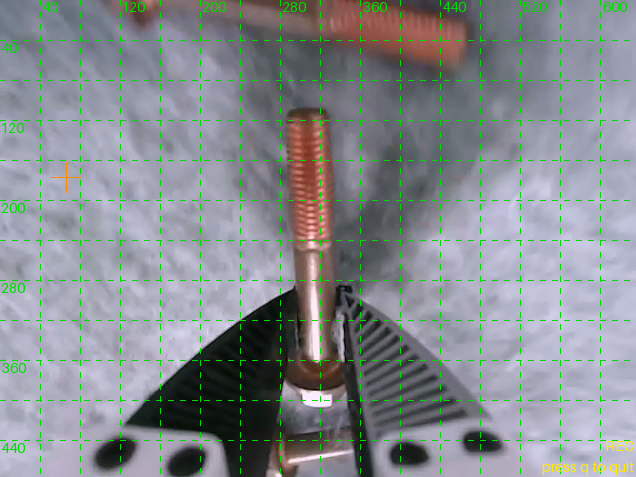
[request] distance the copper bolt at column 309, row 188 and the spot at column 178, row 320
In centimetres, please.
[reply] approximately 7.5 cm
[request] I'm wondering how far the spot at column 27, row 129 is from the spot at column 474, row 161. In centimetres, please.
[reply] approximately 12.0 cm
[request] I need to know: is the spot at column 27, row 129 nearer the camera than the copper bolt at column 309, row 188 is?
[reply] no
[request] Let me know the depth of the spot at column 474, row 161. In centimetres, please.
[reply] approximately 11.0 cm
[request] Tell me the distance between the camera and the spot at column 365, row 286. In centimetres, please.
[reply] approximately 13.1 cm
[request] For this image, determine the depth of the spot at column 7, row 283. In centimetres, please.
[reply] approximately 15.4 cm
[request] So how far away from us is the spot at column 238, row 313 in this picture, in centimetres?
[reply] approximately 14.4 cm
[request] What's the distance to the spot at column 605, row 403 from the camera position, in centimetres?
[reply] approximately 13.9 cm
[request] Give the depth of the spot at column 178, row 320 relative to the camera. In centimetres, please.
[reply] approximately 14.9 cm
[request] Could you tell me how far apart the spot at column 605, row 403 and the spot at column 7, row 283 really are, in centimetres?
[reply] approximately 19.9 cm
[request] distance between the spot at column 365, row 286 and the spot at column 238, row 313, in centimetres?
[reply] approximately 4.3 cm
